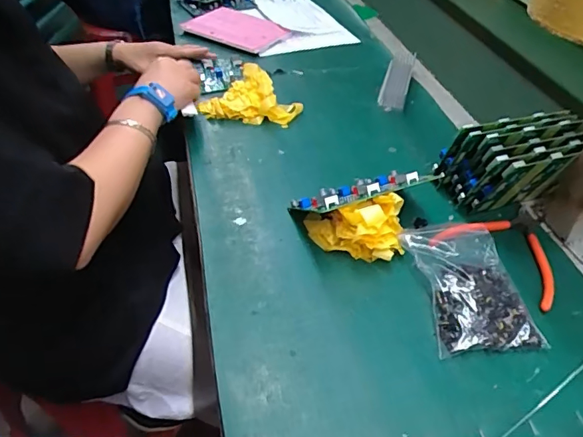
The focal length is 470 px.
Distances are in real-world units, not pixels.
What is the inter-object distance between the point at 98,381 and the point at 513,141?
615 millimetres

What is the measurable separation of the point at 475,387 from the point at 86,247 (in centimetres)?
39.4

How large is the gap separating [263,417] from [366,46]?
0.723 metres

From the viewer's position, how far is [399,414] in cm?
38.2

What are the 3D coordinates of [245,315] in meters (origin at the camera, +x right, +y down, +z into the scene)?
(-0.043, 0.091, 0.448)

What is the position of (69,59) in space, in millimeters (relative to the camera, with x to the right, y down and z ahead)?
(-366, -263, 798)

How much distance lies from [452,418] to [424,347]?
0.065 meters

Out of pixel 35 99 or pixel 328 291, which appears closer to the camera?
pixel 328 291

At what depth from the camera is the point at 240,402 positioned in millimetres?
389

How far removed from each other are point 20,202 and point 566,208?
0.570 m

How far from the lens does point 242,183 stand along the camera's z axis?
1.937 ft

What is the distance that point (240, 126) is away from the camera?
68.7cm

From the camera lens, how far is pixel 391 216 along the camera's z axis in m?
0.486

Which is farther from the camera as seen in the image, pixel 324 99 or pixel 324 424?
pixel 324 99

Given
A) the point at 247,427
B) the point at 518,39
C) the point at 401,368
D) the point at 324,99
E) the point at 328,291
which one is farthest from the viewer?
the point at 518,39

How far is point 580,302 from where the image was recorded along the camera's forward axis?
46.8 cm

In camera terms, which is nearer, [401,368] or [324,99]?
[401,368]

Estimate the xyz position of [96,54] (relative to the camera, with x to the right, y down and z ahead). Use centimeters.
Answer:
(-31.7, -26.6, 78.3)

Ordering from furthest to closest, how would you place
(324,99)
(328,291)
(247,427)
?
1. (324,99)
2. (328,291)
3. (247,427)

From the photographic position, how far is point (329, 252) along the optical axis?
1.679 feet

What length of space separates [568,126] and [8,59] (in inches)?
25.03

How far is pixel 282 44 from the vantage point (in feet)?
2.873

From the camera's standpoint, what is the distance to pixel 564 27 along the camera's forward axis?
1.093ft
